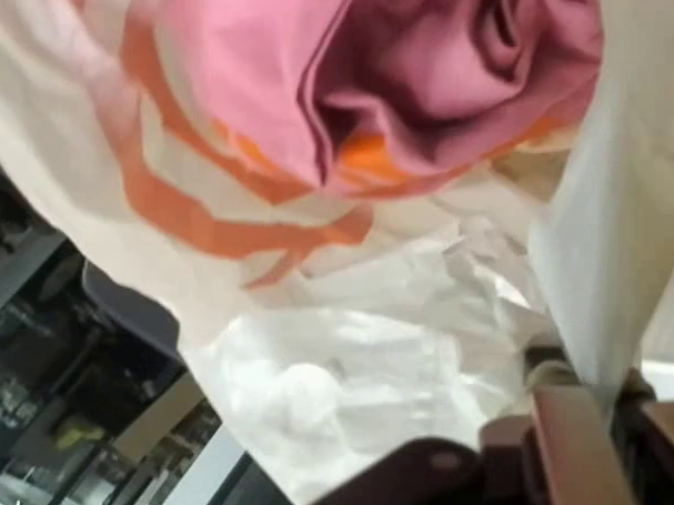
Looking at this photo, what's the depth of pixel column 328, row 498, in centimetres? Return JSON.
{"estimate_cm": 10.7}

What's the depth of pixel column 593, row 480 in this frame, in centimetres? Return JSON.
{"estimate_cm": 10.2}

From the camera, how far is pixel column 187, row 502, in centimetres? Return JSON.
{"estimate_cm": 223.9}

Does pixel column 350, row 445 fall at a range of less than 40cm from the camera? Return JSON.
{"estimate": true}

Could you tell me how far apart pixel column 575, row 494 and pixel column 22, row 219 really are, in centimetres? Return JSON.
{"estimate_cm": 524.8}

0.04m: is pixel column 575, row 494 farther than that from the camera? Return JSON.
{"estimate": true}

